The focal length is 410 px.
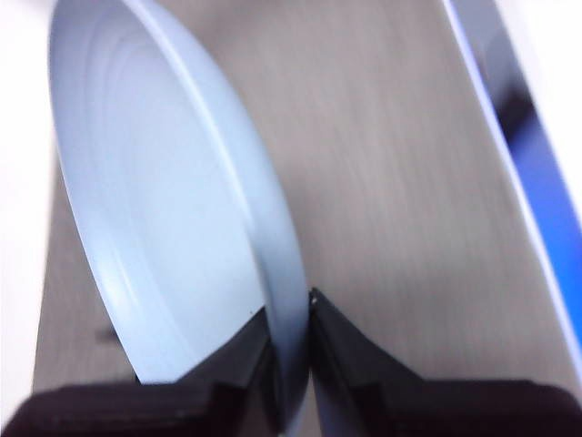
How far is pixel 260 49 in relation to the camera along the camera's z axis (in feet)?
1.603

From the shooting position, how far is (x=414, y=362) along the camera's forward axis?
0.317 meters

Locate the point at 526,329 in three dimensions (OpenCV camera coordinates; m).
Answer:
(0.152, 0.073, 0.276)

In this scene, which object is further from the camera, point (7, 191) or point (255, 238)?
point (7, 191)

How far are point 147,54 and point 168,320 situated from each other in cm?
12.4

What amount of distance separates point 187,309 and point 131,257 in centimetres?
4.4

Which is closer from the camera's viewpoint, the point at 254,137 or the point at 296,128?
the point at 254,137

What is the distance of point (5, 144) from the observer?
30.38 inches

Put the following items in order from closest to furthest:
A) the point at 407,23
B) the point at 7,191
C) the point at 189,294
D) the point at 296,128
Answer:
1. the point at 189,294
2. the point at 407,23
3. the point at 296,128
4. the point at 7,191

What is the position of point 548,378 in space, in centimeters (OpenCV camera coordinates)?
(16.0, 10.1, 26.4)

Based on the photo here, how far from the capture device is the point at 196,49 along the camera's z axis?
10.0cm

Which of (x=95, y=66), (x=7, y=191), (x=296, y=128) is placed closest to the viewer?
(x=95, y=66)

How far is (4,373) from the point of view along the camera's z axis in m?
0.658

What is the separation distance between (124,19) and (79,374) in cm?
60.7

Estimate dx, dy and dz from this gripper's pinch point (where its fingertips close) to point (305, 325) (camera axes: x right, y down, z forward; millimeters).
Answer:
(2, 1, -24)

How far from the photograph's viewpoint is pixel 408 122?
1.161 ft

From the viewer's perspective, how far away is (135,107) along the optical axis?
0.174m

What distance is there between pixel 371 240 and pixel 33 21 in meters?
0.958

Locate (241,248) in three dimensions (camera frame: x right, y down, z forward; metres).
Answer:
(-0.022, 0.011, 0.158)

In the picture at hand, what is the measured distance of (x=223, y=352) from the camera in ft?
0.295

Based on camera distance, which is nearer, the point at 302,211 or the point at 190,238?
the point at 190,238

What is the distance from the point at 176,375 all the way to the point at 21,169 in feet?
2.519

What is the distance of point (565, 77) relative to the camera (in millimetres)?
287

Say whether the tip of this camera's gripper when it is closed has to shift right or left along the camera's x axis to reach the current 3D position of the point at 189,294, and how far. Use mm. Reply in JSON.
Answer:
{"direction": "left", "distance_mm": 51}

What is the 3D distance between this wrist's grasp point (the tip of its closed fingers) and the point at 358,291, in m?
0.234

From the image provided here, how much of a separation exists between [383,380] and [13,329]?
0.798 metres

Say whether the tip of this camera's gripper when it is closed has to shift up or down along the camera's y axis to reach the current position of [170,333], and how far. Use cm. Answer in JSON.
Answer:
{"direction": "down", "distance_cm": 3.0}
